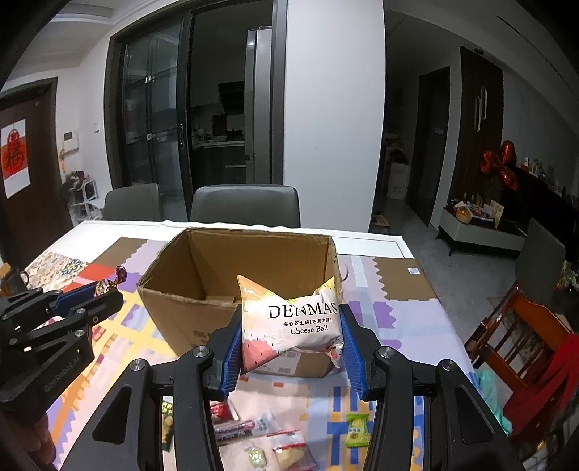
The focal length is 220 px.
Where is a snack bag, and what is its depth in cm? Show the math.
Location: (289, 326)
Edges: (242, 323), (339, 317)
Apparent size = √((339 - 242)² + (323 - 317)²) = 97 px
True size ≈ 4.4 cm
Distance = focal length · true size / apparent size = 220 · 4.4 / 97 = 10.0 cm
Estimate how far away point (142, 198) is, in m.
0.802
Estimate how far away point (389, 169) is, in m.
3.103
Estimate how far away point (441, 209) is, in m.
2.140
